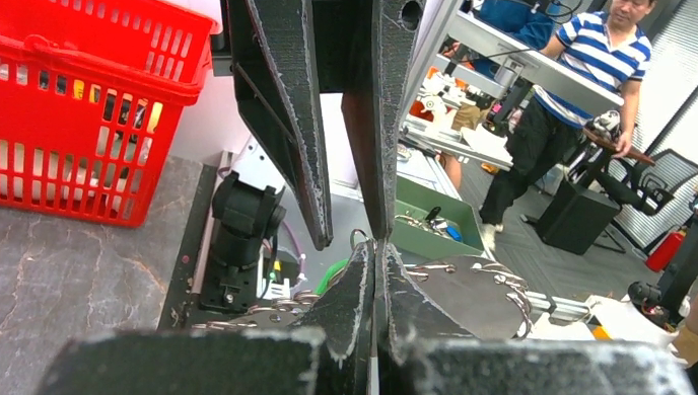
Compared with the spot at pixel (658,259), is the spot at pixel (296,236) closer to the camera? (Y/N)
Y

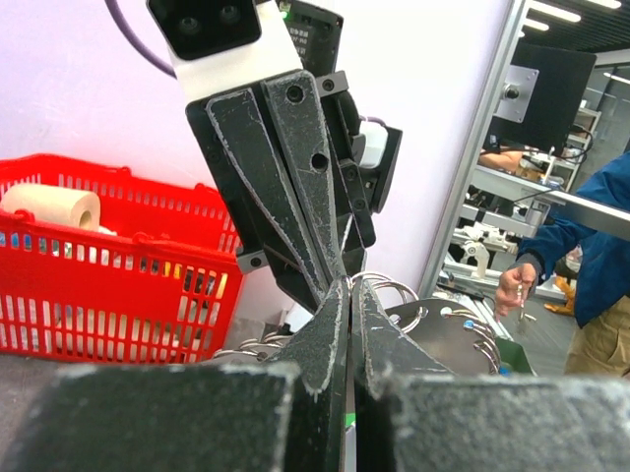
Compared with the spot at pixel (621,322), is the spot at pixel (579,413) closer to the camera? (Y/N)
Y

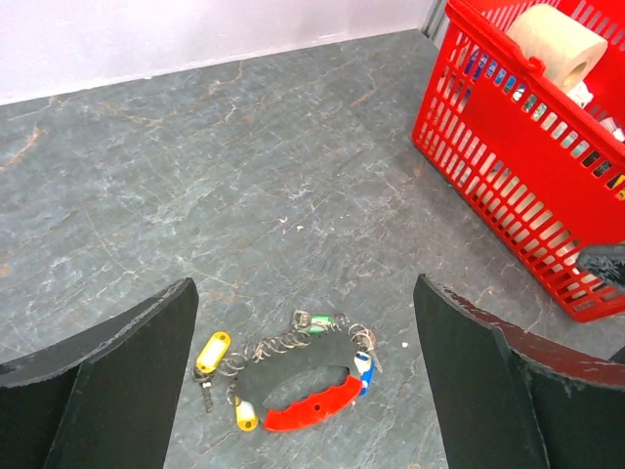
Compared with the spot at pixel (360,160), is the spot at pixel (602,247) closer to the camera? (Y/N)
Y

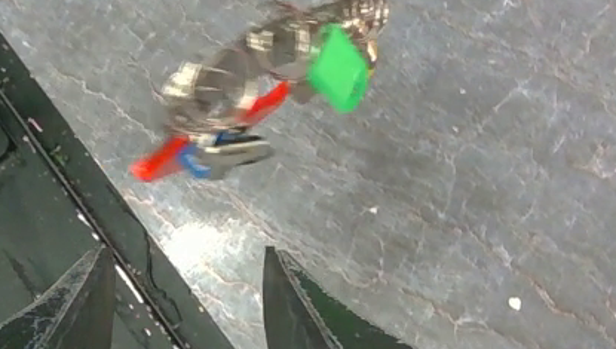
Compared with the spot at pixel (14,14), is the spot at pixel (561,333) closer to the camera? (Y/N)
Y

